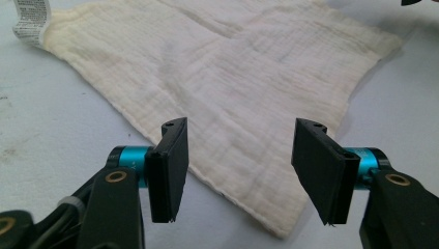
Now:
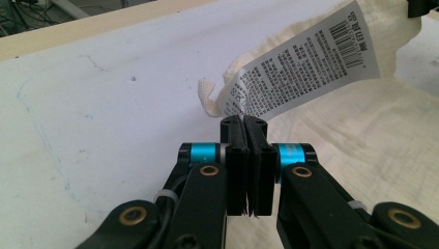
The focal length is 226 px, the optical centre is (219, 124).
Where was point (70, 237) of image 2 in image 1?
out of view
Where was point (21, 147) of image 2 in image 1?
out of view
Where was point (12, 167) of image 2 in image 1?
out of view
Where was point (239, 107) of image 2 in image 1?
out of view
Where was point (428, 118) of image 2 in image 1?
[313, 18]
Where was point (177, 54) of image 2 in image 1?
out of view
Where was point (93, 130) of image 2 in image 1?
out of view
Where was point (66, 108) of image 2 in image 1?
out of view
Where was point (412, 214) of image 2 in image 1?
on the gripper
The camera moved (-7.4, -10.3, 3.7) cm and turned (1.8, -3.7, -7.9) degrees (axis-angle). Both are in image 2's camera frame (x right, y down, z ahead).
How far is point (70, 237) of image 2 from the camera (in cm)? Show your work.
In image 1: out of view, so can't triangulate
Depth by eye: about 13.9 cm
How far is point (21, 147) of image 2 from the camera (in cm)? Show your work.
In image 1: out of view, so can't triangulate
Depth by eye: about 17.1 cm
